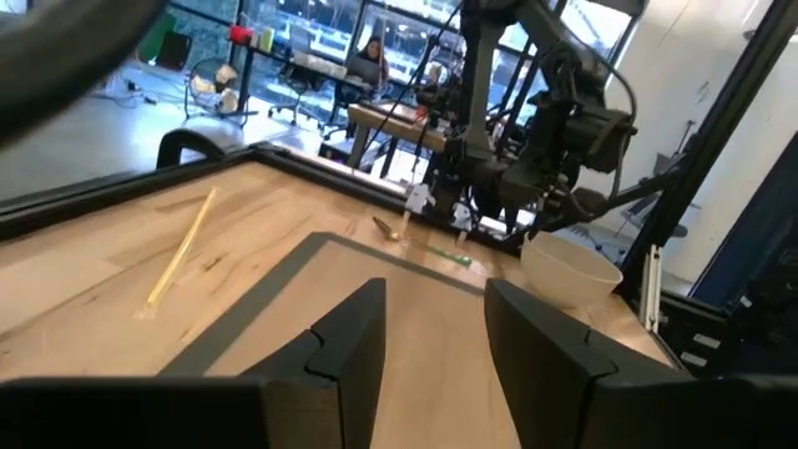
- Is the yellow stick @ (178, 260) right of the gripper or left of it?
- Left
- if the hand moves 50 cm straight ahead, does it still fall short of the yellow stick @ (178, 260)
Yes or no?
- No
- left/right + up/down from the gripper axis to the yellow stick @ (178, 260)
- Left: 23.9 cm and down: 11.5 cm
